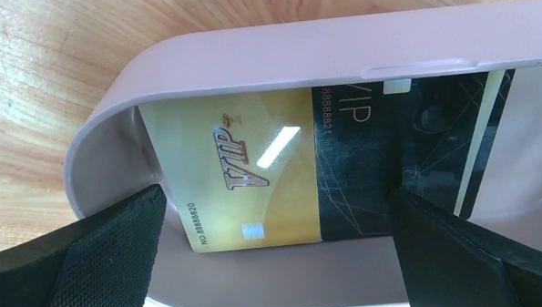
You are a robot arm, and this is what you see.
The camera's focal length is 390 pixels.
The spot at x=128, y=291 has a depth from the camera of 0.122 metres.
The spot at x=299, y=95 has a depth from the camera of 0.121 metres.
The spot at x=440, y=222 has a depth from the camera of 0.107 metres.
